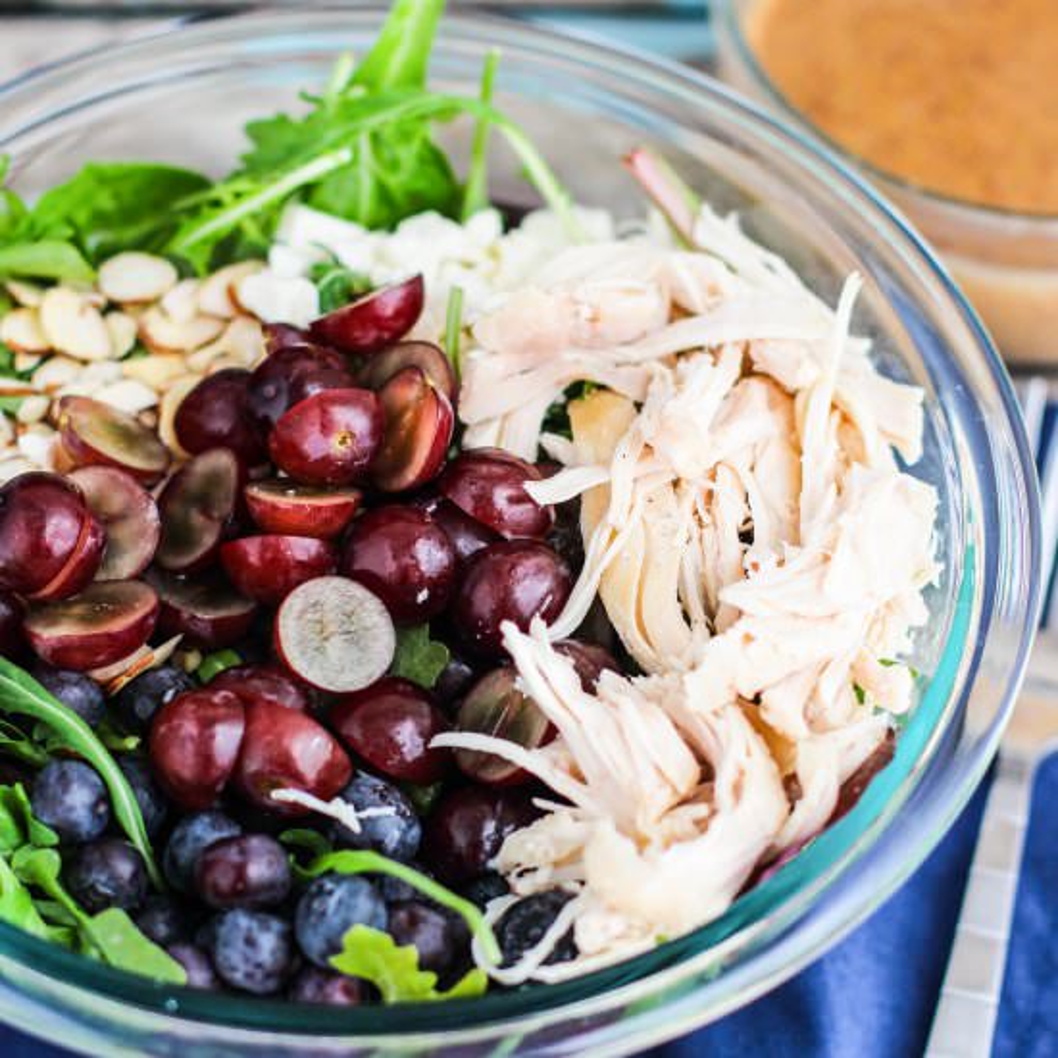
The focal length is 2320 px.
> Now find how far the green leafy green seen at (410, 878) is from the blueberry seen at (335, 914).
Just about 0.013 metres.
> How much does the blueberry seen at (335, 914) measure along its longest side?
0.015 metres or so.
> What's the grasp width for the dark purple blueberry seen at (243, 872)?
I'd estimate 0.015 metres.
